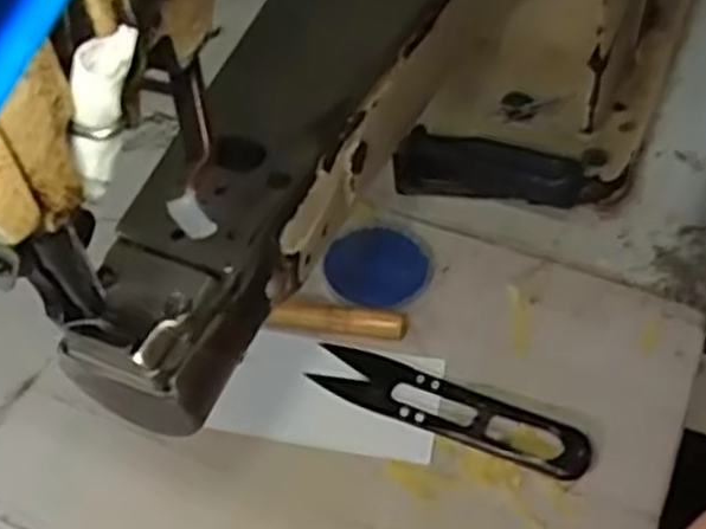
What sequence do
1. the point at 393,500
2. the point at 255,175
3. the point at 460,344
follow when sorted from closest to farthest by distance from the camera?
the point at 255,175 → the point at 393,500 → the point at 460,344

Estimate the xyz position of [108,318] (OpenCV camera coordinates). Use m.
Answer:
(-0.063, 0.014, 0.232)

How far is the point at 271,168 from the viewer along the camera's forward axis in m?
0.262

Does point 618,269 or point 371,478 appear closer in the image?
point 371,478

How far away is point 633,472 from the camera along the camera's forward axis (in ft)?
1.206

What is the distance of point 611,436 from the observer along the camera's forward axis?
0.379 metres

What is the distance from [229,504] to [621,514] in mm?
154

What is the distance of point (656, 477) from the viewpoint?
36.6 centimetres

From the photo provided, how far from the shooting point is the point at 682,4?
21.10 inches

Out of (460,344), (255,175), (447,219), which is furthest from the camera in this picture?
(447,219)

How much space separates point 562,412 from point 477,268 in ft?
0.257

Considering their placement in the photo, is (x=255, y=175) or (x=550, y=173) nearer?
(x=255, y=175)

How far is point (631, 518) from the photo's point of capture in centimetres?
35.6

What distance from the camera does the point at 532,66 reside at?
419 mm

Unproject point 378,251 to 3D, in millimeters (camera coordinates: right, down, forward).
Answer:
(12, -6, 425)

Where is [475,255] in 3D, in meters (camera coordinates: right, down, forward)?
(0.058, -0.004, 0.429)

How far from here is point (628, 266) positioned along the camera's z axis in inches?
16.61

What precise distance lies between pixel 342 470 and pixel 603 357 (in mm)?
126

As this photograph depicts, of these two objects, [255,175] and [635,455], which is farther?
[635,455]

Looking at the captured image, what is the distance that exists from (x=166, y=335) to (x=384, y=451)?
163 mm

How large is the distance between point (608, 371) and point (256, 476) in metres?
0.157

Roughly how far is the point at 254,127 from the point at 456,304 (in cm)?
16.9

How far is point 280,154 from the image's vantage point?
10.46 inches
